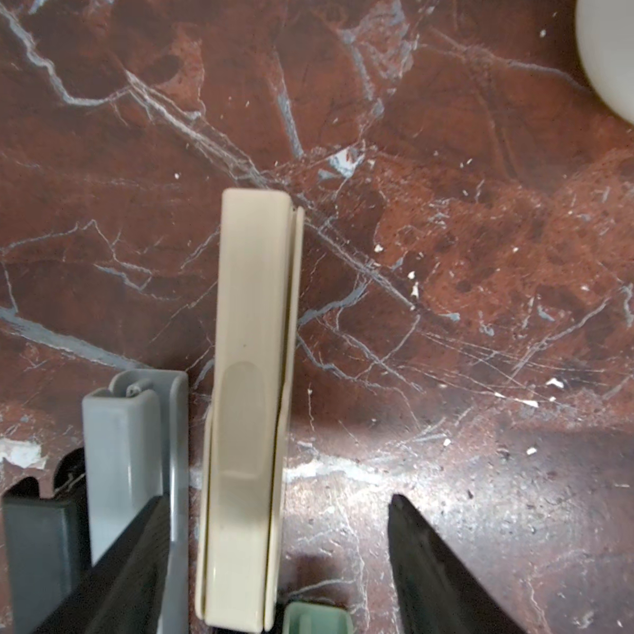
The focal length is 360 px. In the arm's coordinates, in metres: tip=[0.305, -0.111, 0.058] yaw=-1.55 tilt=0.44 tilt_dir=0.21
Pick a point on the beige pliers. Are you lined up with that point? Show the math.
Beige pliers: at (253, 384)
Spot straight below the gripper: (282, 481)
Offset right in the image ≈ -0.007 m
Offset up in the image ≈ 0.030 m
Image right, in the arm's axes = (cos(yaw), sin(yaw)) = (cos(-1.55), sin(-1.55)) = (0.021, -1.000)
Image up, in the arm's axes = (-sin(yaw), cos(yaw)) = (1.000, 0.021)
Move = offset right × image right + offset up × image up = -0.007 × (0.021, -1.000) + 0.030 × (1.000, 0.021) = (0.030, 0.008) m
New position = tip + move = (0.305, -0.111) + (0.030, 0.008) = (0.335, -0.103) m
Length of the move = √(0.030² + 0.008²) = 0.031 m
Lined up (within 0.02 m)? 0.031 ≥ 0.02, so no
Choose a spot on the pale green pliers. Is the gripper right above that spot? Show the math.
Pale green pliers: at (314, 615)
Spot straight below the gripper: (282, 481)
Offset right in the image ≈ 0.011 m
Offset up in the image ≈ -0.068 m
Image right, in the arm's axes = (cos(yaw), sin(yaw)) = (cos(-1.55), sin(-1.55)) = (0.021, -1.000)
Image up, in the arm's axes = (-sin(yaw), cos(yaw)) = (1.000, 0.021)
Move = offset right × image right + offset up × image up = 0.011 × (0.021, -1.000) + (-0.068) × (1.000, 0.021) = (-0.068, -0.012) m
New position = tip + move = (0.305, -0.111) + (-0.068, -0.012) = (0.237, -0.123) m
Length of the move = √((-0.068)² + (-0.012)²) = 0.069 m
Lined up (within 0.02 m)? 0.069 ≥ 0.02, so no
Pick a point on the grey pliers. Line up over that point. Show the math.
Grey pliers: at (124, 467)
Spot straight below the gripper: (282, 481)
Offset right in the image ≈ -0.050 m
Offset up in the image ≈ 0.005 m
Image right, in the arm's axes = (cos(yaw), sin(yaw)) = (cos(-1.55), sin(-1.55)) = (0.021, -1.000)
Image up, in the arm's axes = (-sin(yaw), cos(yaw)) = (1.000, 0.021)
Move = offset right × image right + offset up × image up = -0.050 × (0.021, -1.000) + 0.005 × (1.000, 0.021) = (0.004, 0.050) m
New position = tip + move = (0.305, -0.111) + (0.004, 0.050) = (0.309, -0.061) m
Length of the move = √(0.004² + 0.050²) = 0.050 m
Lined up already (within 0.02 m)? 0.050 ≥ 0.02, so no
